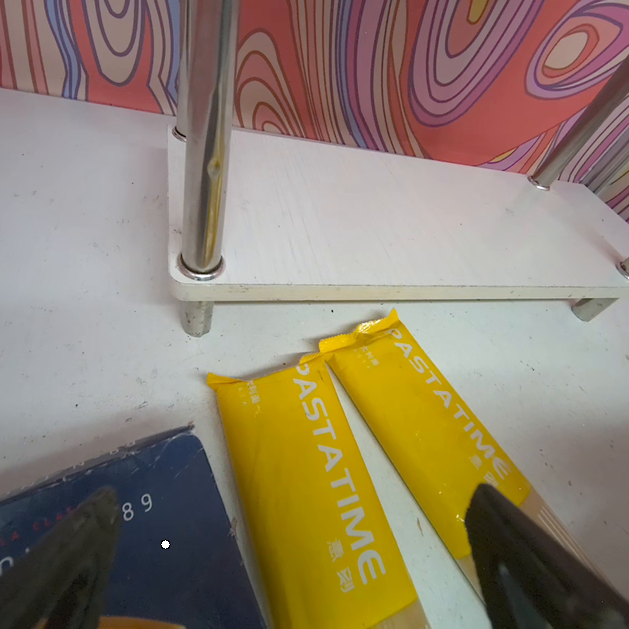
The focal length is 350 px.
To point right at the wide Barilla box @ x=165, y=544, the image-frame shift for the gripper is down.
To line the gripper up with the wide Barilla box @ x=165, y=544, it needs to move 0.05 m left.
